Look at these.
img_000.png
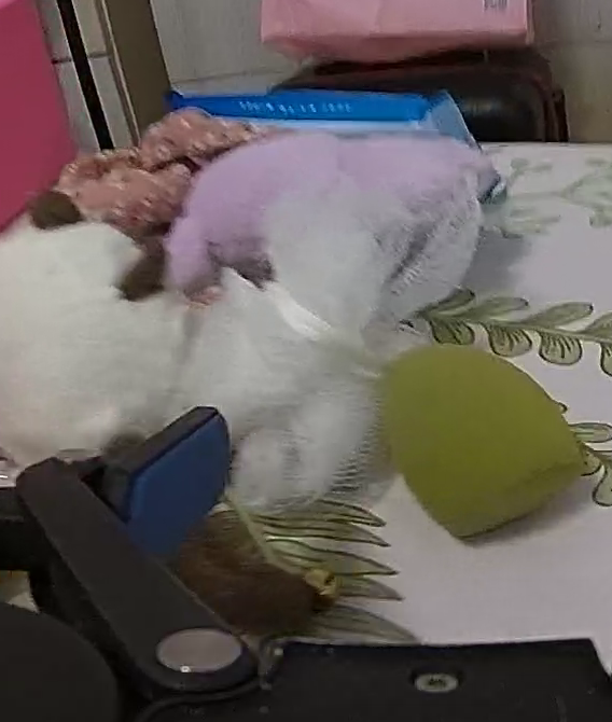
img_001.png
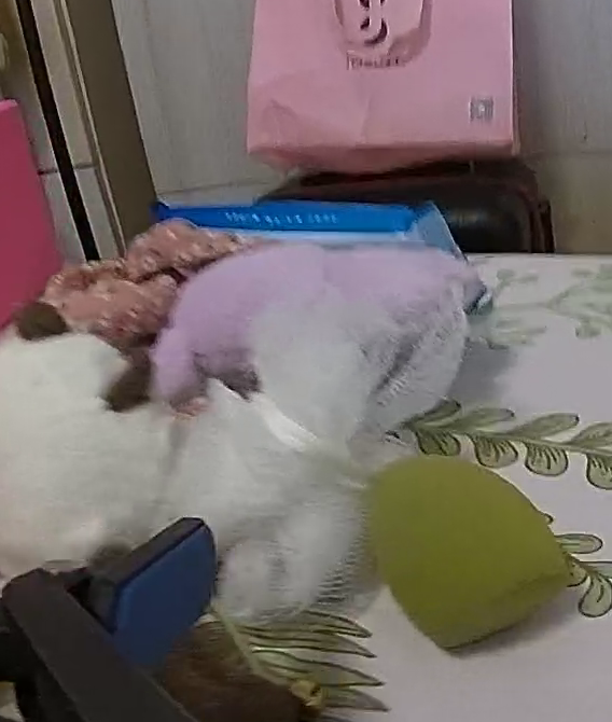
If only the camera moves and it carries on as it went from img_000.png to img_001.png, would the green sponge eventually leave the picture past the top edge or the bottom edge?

the bottom edge

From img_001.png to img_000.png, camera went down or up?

down

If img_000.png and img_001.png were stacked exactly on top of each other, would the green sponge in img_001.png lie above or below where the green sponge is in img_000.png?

below

